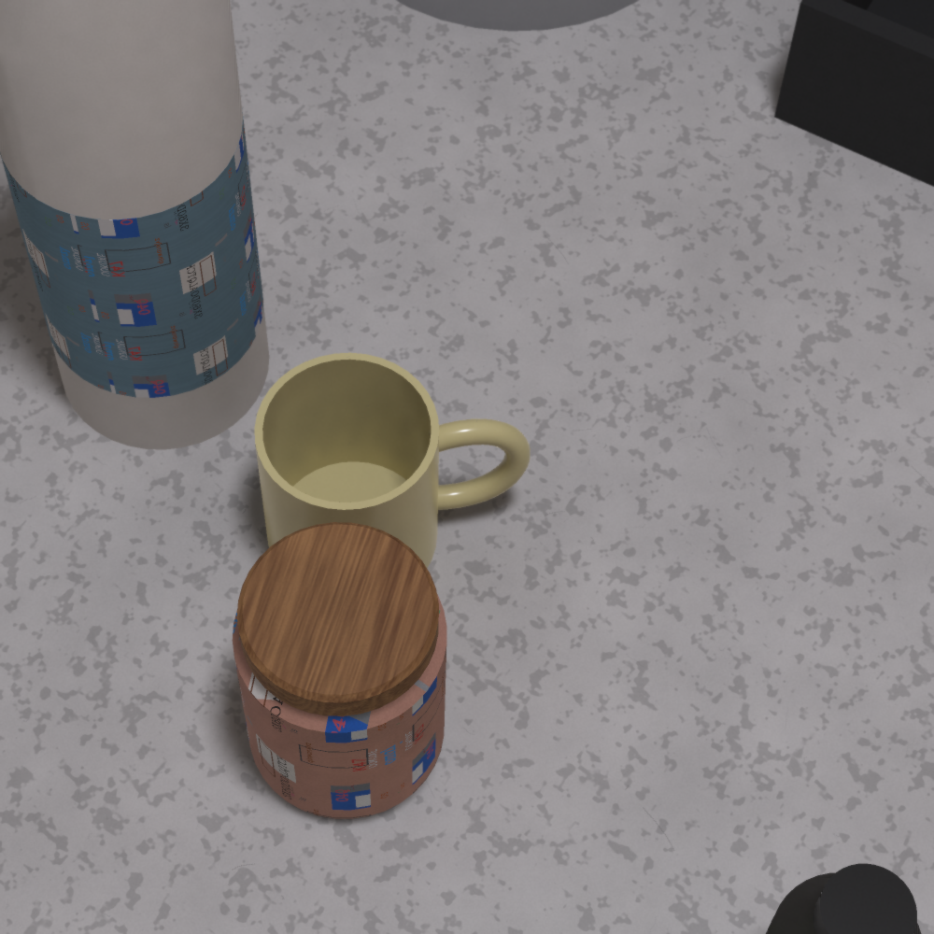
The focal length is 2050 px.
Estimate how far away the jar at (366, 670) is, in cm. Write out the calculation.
True size ≈ 7.1 cm
Endpoints: (236, 670), (445, 670)
Size in pixels = 445 − 236 = 209 px
Depth = focal length × true size / size in pixels = 2050 × 7.1 / 209 = 69.6 cm
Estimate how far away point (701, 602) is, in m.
0.819
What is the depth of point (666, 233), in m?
0.913
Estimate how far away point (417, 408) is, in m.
0.783
